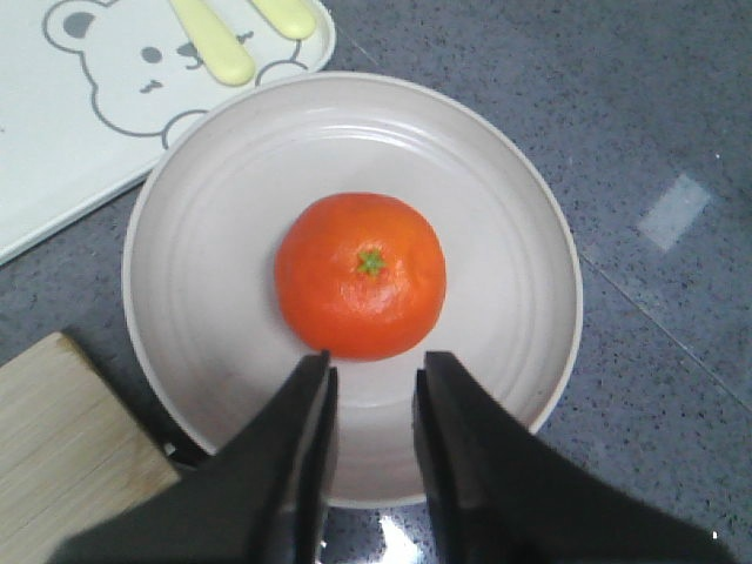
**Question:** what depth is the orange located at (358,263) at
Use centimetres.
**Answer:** about 21.4 cm

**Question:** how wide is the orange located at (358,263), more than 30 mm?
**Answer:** yes

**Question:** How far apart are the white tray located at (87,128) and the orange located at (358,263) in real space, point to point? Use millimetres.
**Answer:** about 154 mm

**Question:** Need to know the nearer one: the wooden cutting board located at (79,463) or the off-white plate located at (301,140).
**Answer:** the wooden cutting board

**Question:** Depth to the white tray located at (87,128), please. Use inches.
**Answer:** about 10.7 in

